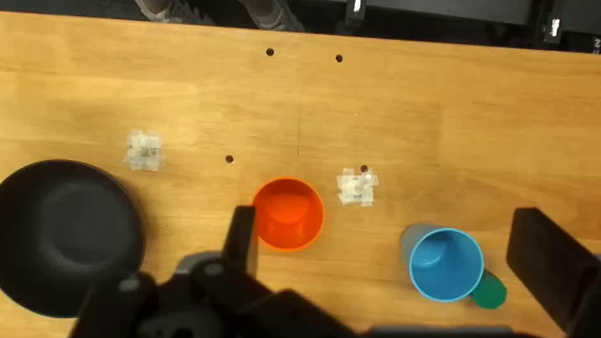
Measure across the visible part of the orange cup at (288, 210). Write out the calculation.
Physical size: about 8.6 cm
Edges: (283, 177), (295, 250)
Size in the image = sqrt((295 - 283)^2 + (250 - 177)^2) = 74 px
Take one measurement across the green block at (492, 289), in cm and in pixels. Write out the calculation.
Physical size: about 3.8 cm
Edges: (481, 308), (499, 279)
Size in the image = sqrt((499 - 481)^2 + (308 - 279)^2) = 34 px
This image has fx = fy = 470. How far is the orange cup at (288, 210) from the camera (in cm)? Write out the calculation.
Depth = focal length * physical size / size in the image = 470 * 8.6 / 74 = 54.6 cm
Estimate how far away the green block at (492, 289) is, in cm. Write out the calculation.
Depth = focal length * physical size / size in the image = 470 * 3.8 / 34 = 52.5 cm
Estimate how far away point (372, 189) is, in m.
0.562
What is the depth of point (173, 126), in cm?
55.1
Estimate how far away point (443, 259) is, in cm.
56.2
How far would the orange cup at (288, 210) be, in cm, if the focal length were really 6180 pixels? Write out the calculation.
Depth = focal length * physical size / size in the image = 6180 * 8.6 / 74 = 718.2 cm
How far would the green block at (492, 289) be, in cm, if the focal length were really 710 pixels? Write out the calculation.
Depth = focal length * physical size / size in the image = 710 * 3.8 / 34 = 79.4 cm
